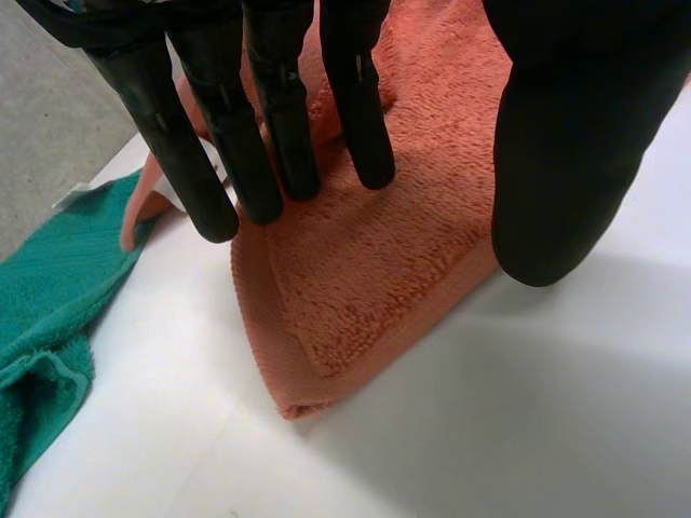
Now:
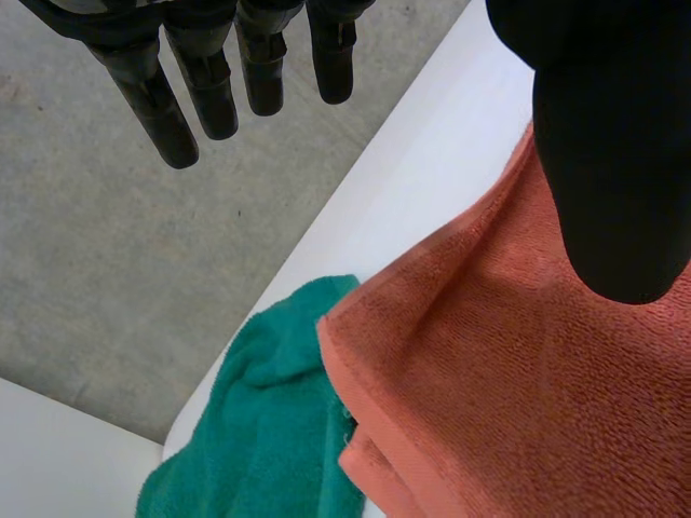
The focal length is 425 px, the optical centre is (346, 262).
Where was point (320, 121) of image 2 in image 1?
[81, 87]
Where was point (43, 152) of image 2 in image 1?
out of view
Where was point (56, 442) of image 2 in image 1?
out of view
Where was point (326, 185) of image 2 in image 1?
[88, 163]
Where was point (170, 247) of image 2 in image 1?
out of view
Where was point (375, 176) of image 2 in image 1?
[140, 152]
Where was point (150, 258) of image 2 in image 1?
out of view
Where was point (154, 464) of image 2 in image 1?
out of view
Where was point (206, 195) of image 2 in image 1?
out of view
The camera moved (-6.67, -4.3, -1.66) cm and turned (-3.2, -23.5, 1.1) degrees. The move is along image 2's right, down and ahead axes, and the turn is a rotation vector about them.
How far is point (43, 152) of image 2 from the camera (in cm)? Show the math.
In image 1: out of view, so can't triangulate
Depth by eye ≈ 53.5 cm
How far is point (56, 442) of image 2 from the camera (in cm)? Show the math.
In image 1: out of view, so can't triangulate
Depth by eye ≈ 51.2 cm
